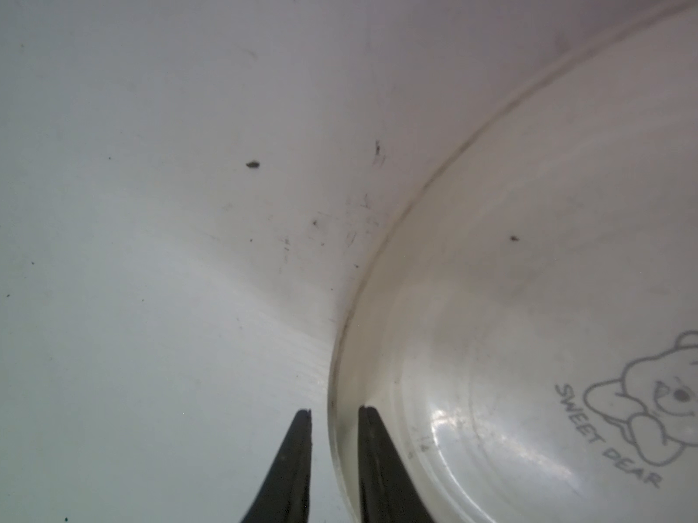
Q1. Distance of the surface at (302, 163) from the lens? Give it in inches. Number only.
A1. 3.9

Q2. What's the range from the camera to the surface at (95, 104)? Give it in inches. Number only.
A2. 4.2

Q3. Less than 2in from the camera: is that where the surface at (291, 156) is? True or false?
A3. False

